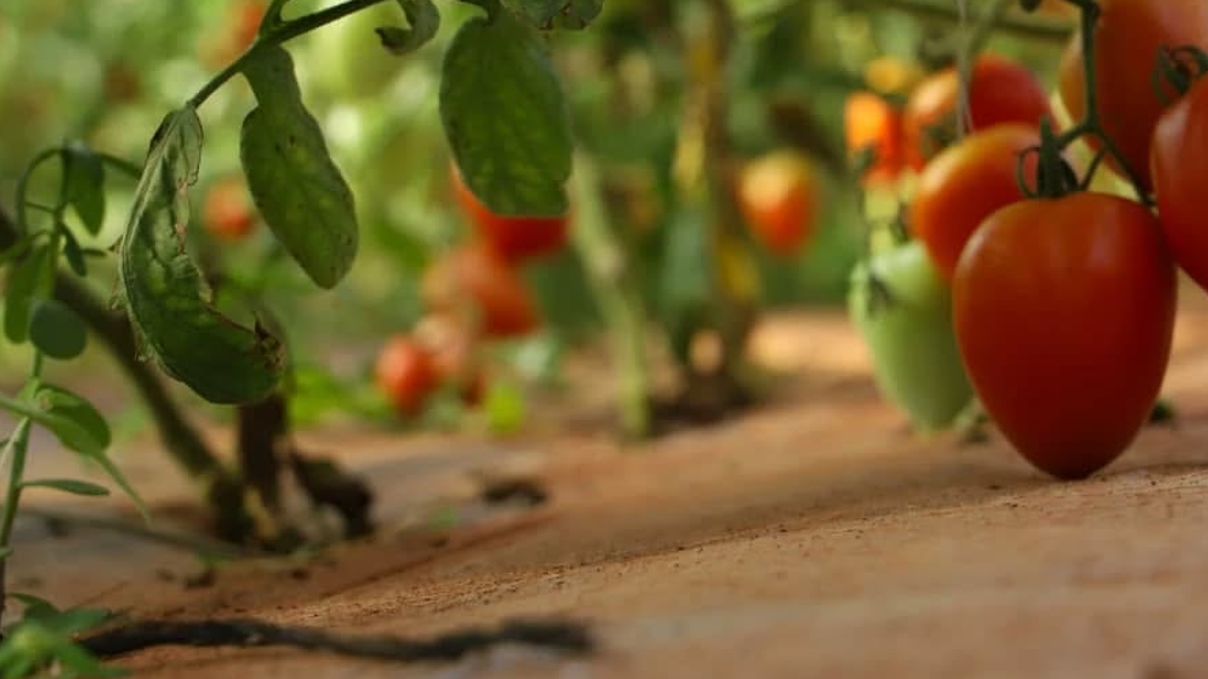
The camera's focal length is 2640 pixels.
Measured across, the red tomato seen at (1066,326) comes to 5 centimetres.
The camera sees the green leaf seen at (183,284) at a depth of 53 centimetres.
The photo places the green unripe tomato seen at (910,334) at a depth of 70 centimetres.
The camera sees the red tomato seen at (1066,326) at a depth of 58 centimetres.
